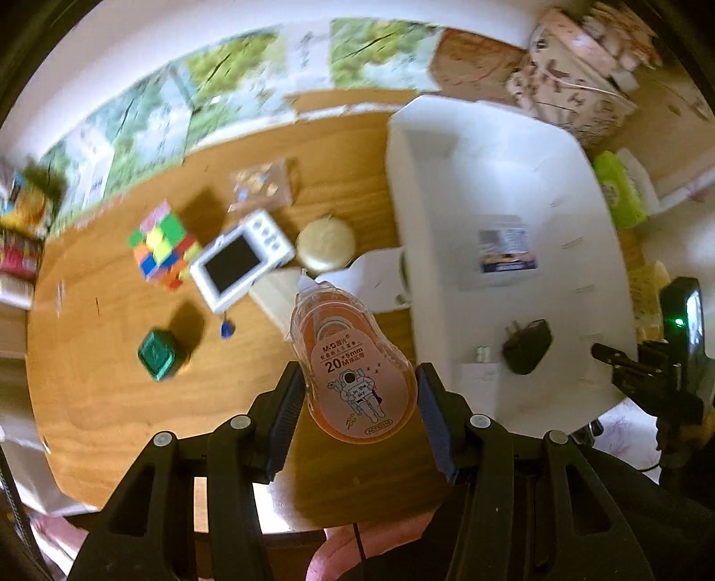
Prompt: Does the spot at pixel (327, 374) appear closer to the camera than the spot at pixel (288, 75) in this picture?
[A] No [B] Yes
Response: [B] Yes

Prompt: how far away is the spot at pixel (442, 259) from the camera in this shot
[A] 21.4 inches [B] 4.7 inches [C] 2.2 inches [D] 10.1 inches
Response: [D] 10.1 inches

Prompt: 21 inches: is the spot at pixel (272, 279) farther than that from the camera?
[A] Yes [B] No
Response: [B] No

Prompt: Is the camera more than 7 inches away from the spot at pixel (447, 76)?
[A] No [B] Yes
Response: [B] Yes

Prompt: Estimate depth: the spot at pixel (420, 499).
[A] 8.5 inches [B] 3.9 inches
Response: [A] 8.5 inches

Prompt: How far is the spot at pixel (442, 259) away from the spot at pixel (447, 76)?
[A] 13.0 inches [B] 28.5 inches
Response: [A] 13.0 inches

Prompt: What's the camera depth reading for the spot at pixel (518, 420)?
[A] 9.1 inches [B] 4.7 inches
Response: [A] 9.1 inches

